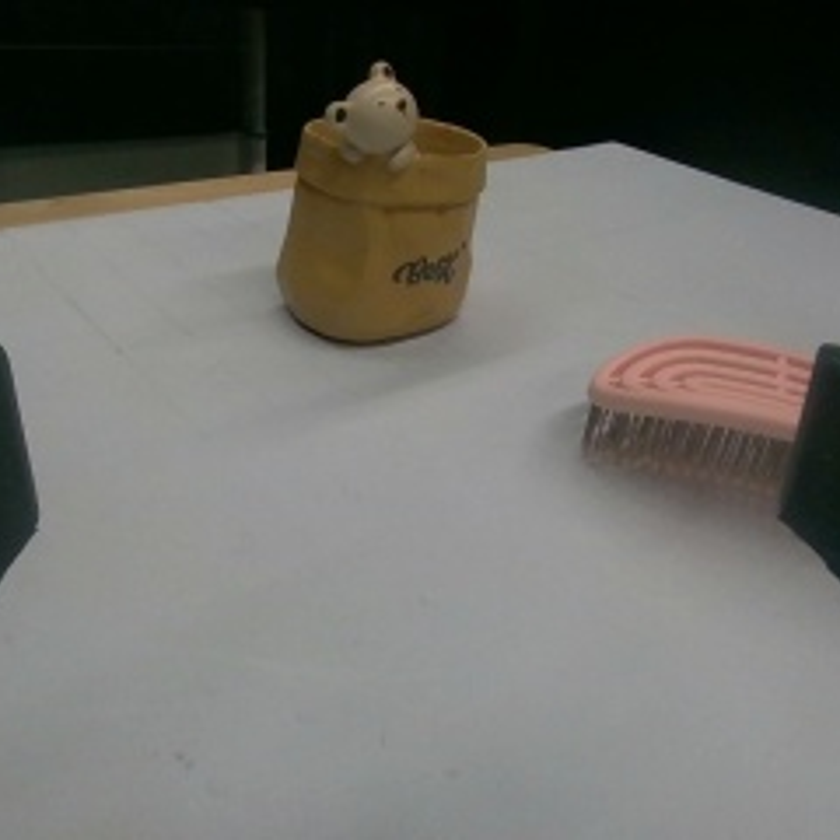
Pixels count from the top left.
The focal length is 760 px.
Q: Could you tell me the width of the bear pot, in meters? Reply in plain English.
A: Approximately 0.074 meters.
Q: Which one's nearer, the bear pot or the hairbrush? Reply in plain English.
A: Closer: the hairbrush
